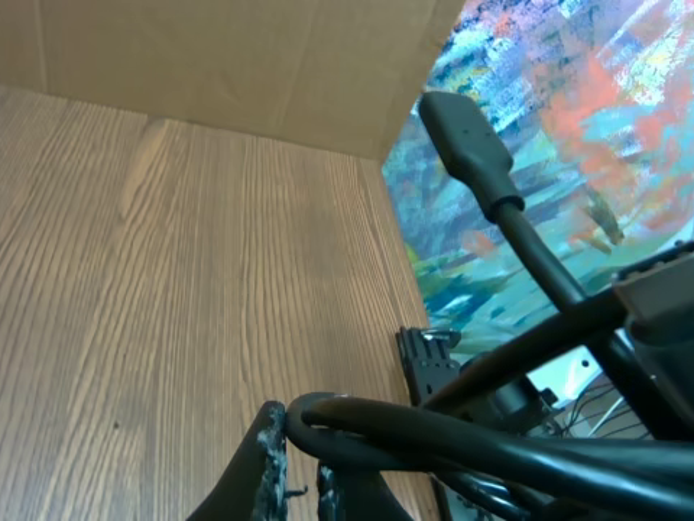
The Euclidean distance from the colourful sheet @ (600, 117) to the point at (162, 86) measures 828 mm.
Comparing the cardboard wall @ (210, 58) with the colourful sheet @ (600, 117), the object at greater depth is the colourful sheet.
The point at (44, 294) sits 491 mm from the camera.
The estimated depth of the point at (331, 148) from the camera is 893 mm.
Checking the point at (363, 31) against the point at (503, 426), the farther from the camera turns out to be the point at (363, 31).
